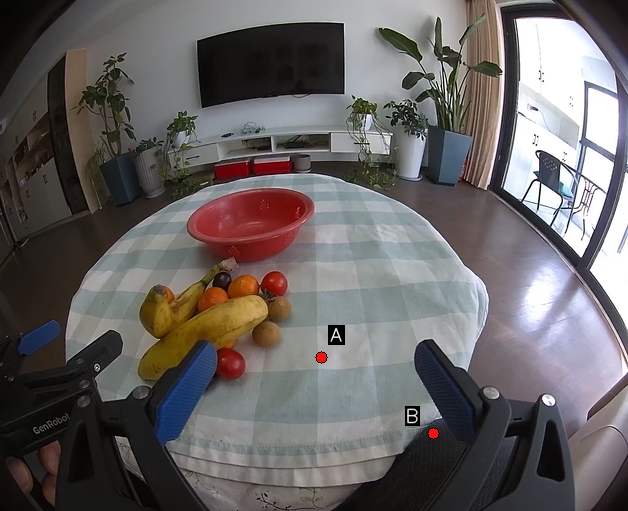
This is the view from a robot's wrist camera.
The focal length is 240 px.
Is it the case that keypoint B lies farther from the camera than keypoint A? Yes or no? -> no
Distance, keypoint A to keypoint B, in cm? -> 11.9 cm
